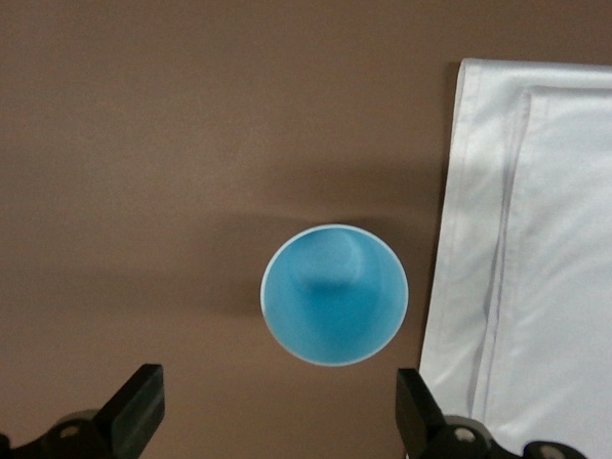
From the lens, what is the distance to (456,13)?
0.264 meters

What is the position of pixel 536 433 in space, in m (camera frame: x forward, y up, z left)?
(0.302, -0.158, -0.178)

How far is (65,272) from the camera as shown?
288 millimetres

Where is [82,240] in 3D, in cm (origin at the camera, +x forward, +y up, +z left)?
(28.5, -0.8, 16.1)

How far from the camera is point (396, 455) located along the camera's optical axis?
307mm

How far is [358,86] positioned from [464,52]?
0.075m

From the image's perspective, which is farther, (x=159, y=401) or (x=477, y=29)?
(x=477, y=29)

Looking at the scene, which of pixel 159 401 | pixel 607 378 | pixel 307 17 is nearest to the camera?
pixel 159 401

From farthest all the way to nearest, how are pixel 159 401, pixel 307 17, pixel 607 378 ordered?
pixel 607 378 → pixel 307 17 → pixel 159 401

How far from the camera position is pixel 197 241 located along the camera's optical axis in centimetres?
28.5

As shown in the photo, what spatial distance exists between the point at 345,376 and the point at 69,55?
30.0 centimetres

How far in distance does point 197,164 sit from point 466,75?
192 mm

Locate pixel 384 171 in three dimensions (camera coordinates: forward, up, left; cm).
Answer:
(27.8, 4.0, -5.5)

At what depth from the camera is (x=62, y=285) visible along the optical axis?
11.40 inches

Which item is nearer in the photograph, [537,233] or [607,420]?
[537,233]

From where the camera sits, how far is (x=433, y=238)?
0.934 ft

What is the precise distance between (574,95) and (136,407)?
1.017ft

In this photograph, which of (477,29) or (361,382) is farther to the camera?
(361,382)

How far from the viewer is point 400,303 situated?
21.6cm

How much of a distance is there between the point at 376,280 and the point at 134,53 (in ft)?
0.730

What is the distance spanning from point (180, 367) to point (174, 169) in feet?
0.484

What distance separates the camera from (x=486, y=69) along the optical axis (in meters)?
0.264

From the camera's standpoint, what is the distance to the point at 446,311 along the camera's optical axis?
11.41 inches
